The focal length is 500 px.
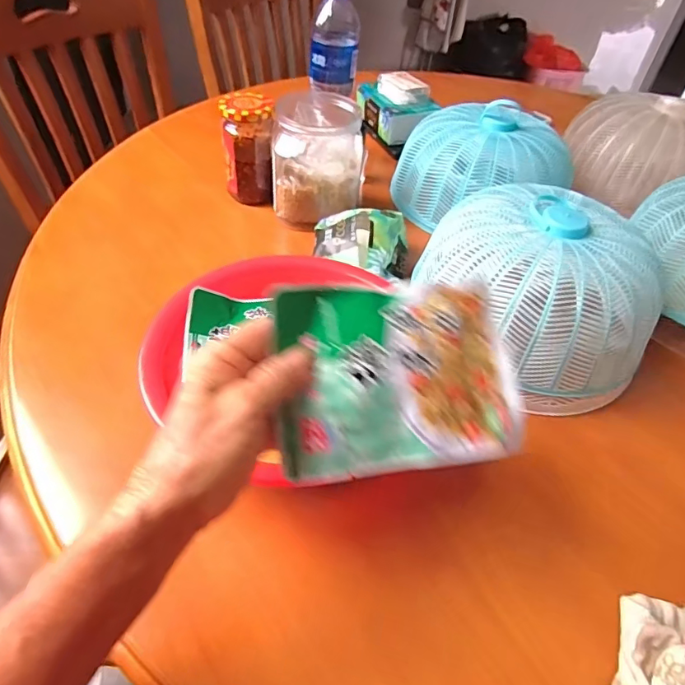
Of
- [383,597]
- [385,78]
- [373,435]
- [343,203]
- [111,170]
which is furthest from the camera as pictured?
[385,78]

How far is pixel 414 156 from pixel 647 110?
0.320 m

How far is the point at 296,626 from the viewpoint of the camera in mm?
328

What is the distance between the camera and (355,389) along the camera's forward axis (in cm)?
28.8

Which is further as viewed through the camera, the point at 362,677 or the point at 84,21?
the point at 84,21

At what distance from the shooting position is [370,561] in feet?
1.185

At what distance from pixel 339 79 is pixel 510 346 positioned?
450mm

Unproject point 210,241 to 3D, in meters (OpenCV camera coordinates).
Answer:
(-0.165, -0.126, 0.626)

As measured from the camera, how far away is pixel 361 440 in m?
0.288

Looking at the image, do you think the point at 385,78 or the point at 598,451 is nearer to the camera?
the point at 598,451

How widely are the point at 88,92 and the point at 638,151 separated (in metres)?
0.970

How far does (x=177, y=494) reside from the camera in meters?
0.224

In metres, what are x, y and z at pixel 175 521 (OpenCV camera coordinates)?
(-0.077, 0.083, 0.231)

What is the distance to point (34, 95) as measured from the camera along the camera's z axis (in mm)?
901

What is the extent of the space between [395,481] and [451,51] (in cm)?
247.2

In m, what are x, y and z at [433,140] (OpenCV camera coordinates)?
(0.116, -0.257, 0.636)

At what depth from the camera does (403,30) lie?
97.68 inches

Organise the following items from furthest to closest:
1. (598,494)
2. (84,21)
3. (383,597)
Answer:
(84,21)
(598,494)
(383,597)

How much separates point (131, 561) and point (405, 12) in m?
2.713

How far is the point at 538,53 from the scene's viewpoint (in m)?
2.306

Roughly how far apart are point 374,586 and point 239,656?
9.7cm

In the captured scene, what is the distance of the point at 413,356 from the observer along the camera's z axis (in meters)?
0.296

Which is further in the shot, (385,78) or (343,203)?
(385,78)
